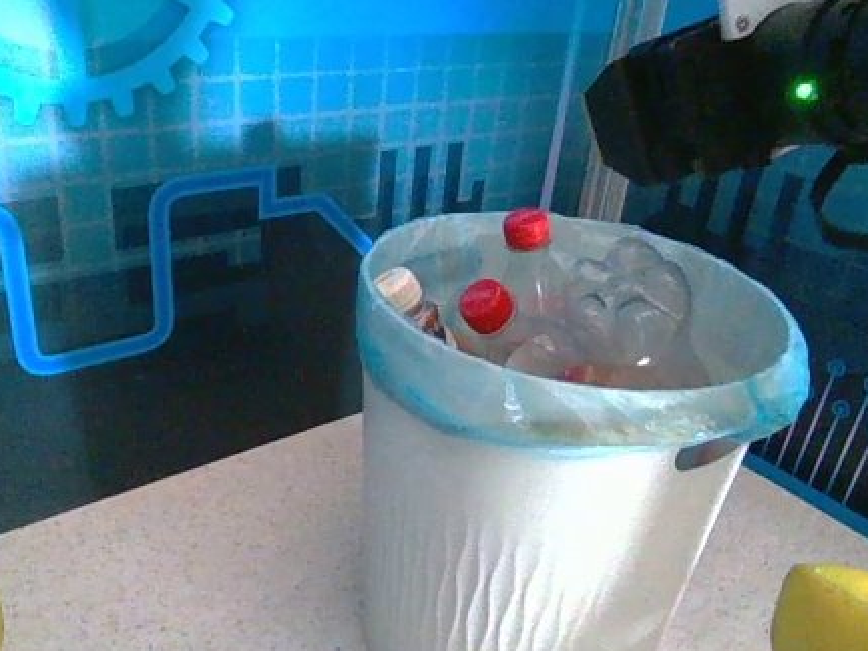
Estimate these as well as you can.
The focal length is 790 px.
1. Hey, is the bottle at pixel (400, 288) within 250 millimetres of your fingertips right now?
no
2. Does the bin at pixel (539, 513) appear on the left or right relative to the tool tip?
right
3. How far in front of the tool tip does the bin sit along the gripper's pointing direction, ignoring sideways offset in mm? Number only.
253
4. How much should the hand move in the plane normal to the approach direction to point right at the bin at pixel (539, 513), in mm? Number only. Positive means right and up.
[82, -206]
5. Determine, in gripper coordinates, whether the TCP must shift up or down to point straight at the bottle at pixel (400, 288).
down
